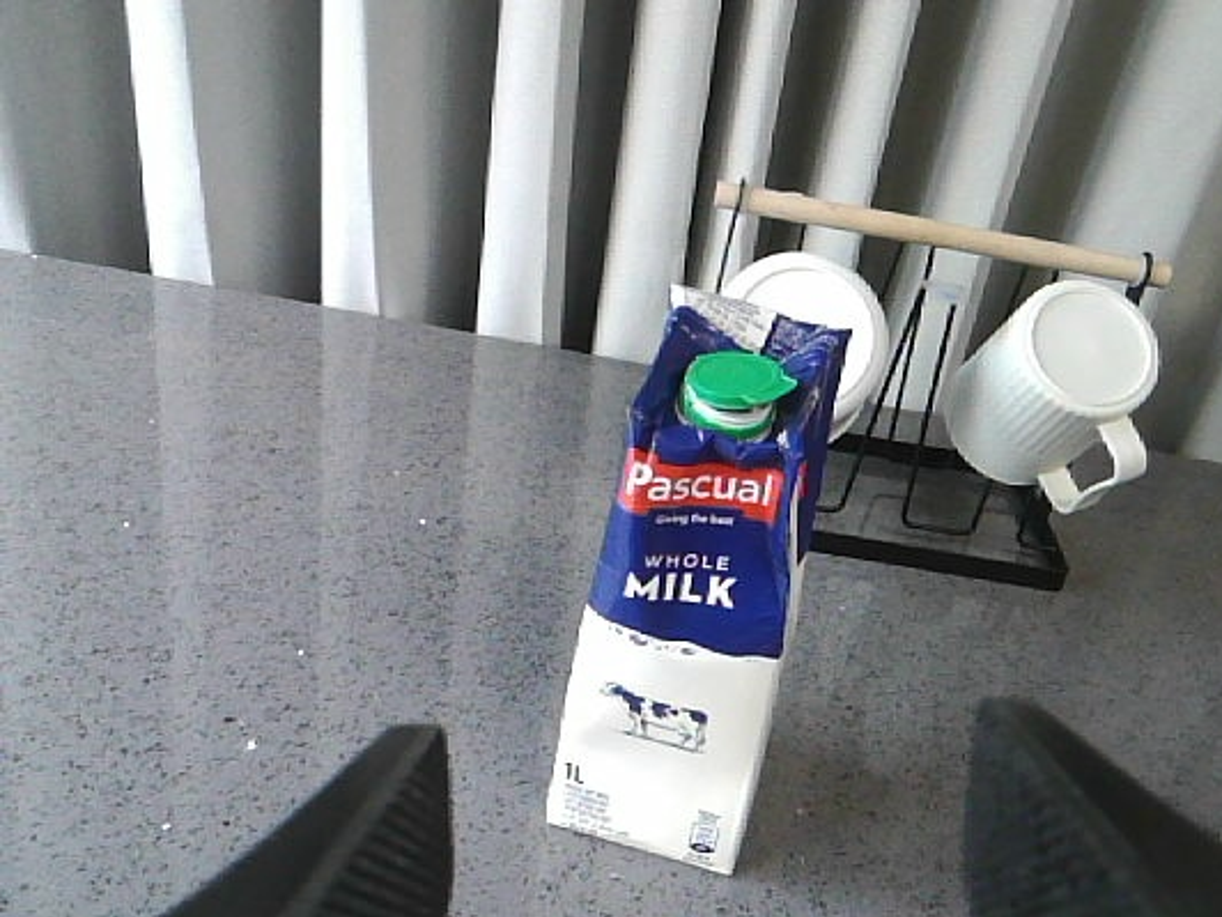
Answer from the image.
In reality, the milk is 6.4 cm wide.
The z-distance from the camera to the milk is 36.5 cm.
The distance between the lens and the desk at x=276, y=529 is 56.3 cm.
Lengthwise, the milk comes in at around 20.7 cm.
